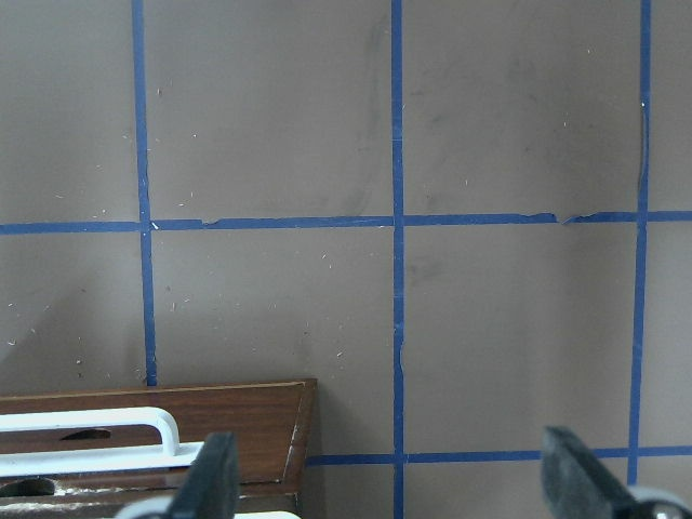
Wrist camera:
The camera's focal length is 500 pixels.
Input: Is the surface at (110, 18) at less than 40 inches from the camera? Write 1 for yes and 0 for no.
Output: 1
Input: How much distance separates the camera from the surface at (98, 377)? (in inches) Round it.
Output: Around 19 inches
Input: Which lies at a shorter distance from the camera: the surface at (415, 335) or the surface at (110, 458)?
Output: The surface at (110, 458)
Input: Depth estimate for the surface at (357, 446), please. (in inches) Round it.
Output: Around 20 inches
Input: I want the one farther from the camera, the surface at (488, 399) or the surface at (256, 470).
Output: The surface at (488, 399)
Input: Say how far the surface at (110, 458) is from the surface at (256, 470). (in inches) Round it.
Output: Around 4 inches
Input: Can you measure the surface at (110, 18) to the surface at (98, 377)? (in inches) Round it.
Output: Around 13 inches
